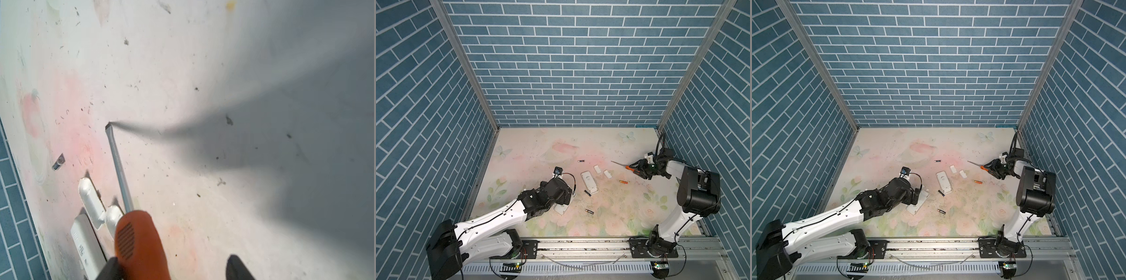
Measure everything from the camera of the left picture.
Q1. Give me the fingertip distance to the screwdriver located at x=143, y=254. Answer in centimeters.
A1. 1.6

